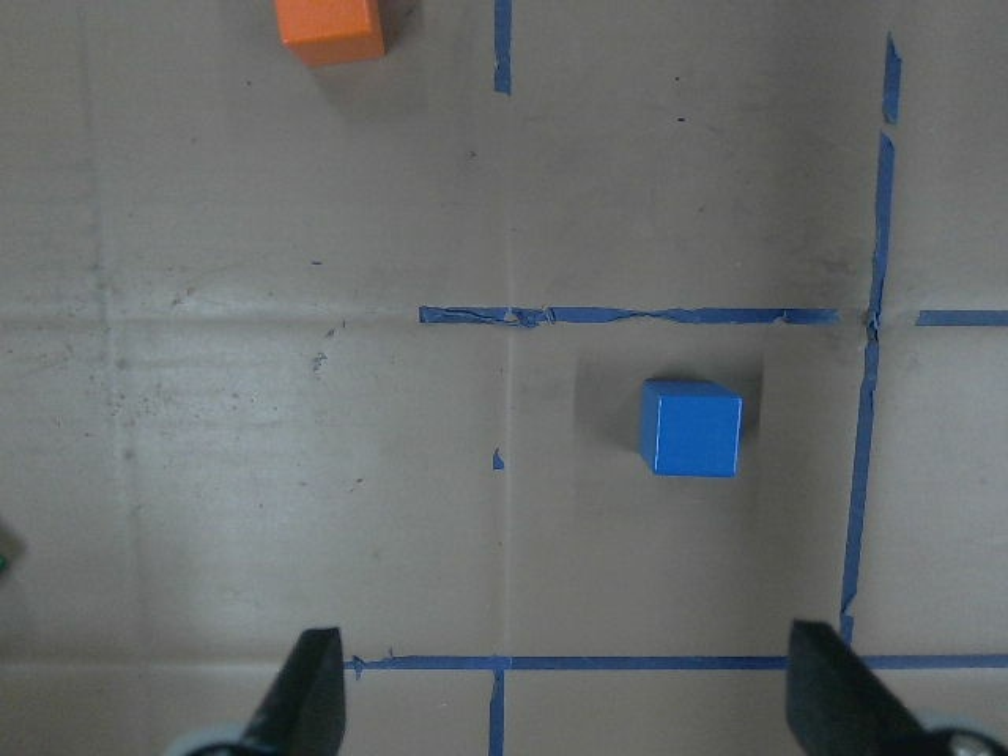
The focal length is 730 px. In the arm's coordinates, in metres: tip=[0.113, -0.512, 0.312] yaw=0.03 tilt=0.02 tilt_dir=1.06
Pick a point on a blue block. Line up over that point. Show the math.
Blue block: at (690, 421)
Spot straight below the gripper: (523, 420)
Offset right in the image ≈ 0.095 m
Offset up in the image ≈ 0.006 m
Image right, in the arm's axes = (cos(yaw), sin(yaw)) = (cos(0.03), sin(0.03)) = (1.000, 0.030)
Image up, in the arm's axes = (-sin(yaw), cos(yaw)) = (-0.030, 1.000)
Move = offset right × image right + offset up × image up = 0.095 × (1.000, 0.030) + 0.006 × (-0.030, 1.000) = (0.095, 0.009) m
New position = tip + move = (0.113, -0.512) + (0.095, 0.009) = (0.208, -0.503) m
Distance to move = √(0.095² + 0.009²) = 0.095 m
Lined up before the move (within 0.02 m)? 0.095 ≥ 0.02, so no
